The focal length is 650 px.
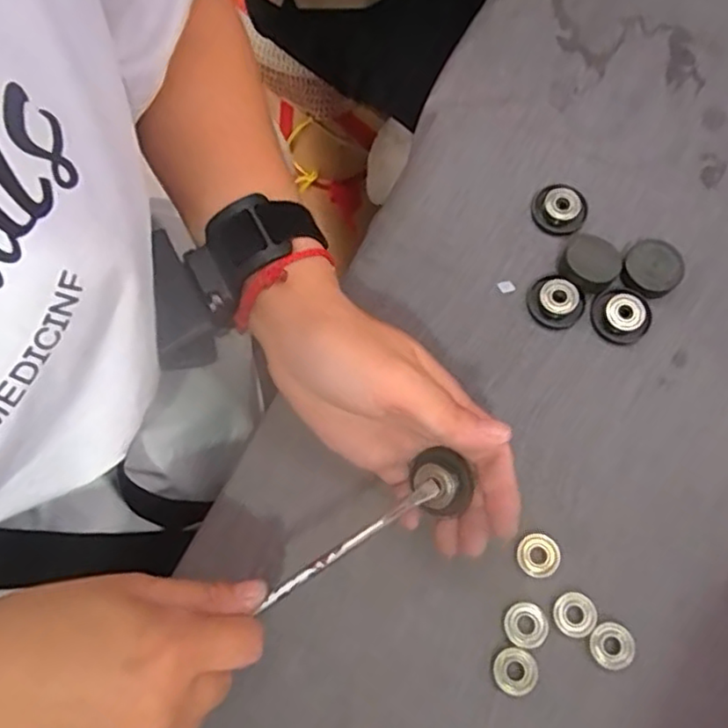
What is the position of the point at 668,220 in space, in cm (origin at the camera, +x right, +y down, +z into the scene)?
(18.1, -8.6, 38.6)

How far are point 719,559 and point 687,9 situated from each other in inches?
14.32

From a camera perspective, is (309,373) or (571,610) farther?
(571,610)

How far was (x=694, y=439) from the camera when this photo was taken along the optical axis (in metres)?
0.35

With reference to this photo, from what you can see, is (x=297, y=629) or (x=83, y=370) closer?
(x=83, y=370)

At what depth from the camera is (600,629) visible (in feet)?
1.04

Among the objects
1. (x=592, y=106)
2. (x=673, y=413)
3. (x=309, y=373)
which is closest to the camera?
(x=309, y=373)

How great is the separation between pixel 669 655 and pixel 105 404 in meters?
0.29

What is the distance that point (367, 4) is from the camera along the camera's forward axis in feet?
1.91

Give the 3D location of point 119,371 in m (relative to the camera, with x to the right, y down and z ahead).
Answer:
(-0.103, 0.003, 0.272)

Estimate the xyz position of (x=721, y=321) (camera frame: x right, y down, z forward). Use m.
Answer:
(0.202, -0.024, 0.367)

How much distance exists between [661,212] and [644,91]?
9.8 centimetres

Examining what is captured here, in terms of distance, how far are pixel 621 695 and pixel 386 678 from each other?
0.11m

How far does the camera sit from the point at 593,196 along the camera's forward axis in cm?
39.0

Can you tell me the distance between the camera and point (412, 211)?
397 millimetres

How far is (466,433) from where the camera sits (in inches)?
10.39

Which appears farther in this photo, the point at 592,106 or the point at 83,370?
the point at 592,106

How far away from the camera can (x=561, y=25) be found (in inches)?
17.61

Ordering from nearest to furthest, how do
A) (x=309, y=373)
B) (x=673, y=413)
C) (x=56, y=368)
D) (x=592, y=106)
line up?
(x=56, y=368) → (x=309, y=373) → (x=673, y=413) → (x=592, y=106)

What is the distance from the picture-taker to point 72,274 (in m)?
0.23

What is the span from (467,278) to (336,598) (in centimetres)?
19.2

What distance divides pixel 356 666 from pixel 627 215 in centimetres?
29.4

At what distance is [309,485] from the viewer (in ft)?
1.12
